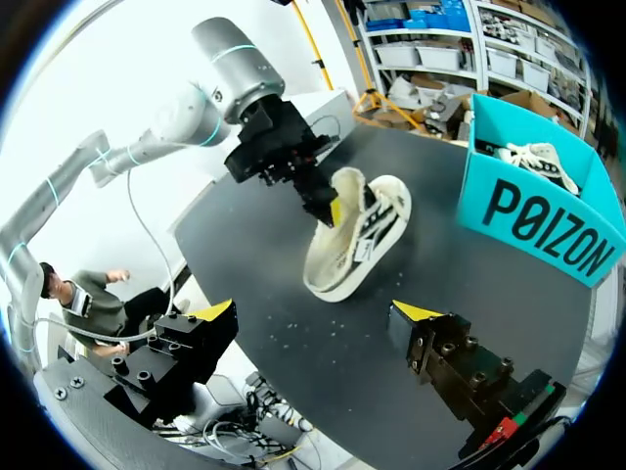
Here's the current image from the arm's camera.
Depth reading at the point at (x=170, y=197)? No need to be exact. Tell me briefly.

That's 1292 millimetres.

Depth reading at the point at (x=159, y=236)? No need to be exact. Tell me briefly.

That's 1324 millimetres.

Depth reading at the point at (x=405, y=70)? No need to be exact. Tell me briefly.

That's 1711 millimetres.

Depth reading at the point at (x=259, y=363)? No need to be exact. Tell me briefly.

That's 292 millimetres.

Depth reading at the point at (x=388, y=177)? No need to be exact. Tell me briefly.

That's 356 millimetres.

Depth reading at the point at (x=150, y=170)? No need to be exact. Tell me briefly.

That's 1091 millimetres.

